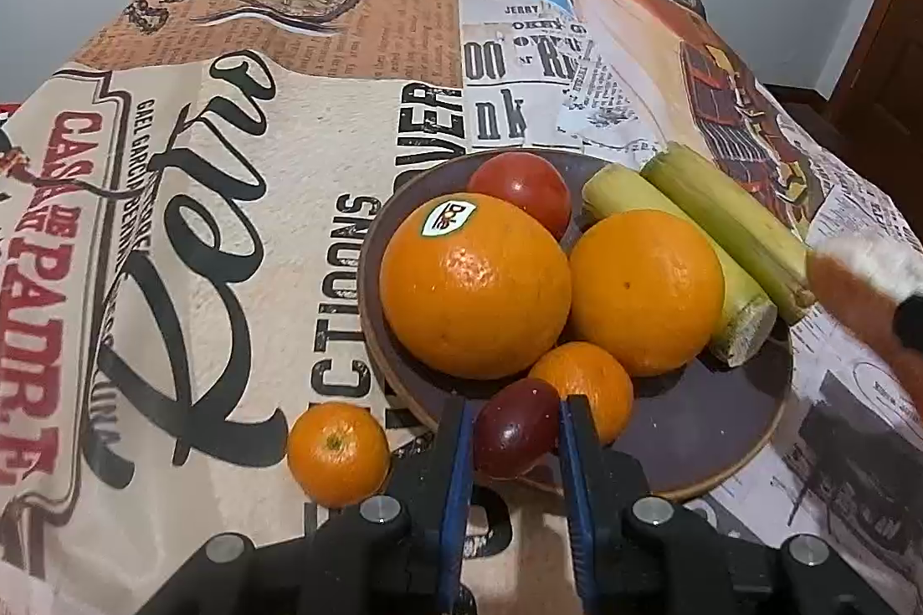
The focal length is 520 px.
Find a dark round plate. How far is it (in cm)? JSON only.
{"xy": [693, 451], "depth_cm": 17.8}
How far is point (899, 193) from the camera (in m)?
1.645
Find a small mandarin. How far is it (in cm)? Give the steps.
Pixel: (589, 381)
Endpoints: (552, 351), (629, 418)
Apparent size = √((629 − 552)² + (418 − 351)²) = 102 px
True size ≈ 3.4 cm
Depth = focal length × true size ÷ apparent size = 520 × 3.4 ÷ 102 = 17.3 cm
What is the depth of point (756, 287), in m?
0.204
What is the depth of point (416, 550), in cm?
7.3
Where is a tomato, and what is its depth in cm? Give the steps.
Pixel: (524, 189)
Endpoints: (484, 163), (571, 210)
Apparent size = √((571 − 484)² + (210 − 163)²) = 99 px
True size ≈ 4.3 cm
Depth = focal length × true size ÷ apparent size = 520 × 4.3 ÷ 99 = 22.6 cm
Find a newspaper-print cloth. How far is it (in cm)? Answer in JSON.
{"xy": [200, 244], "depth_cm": 20.8}
